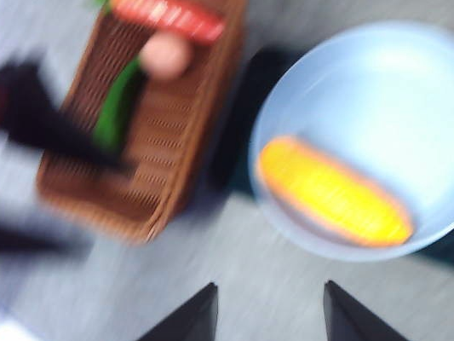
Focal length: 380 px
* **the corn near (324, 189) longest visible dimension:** 134 mm
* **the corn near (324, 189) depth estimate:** 300 mm
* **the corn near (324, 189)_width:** 52 mm
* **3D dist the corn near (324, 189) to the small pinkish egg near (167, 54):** 234 mm
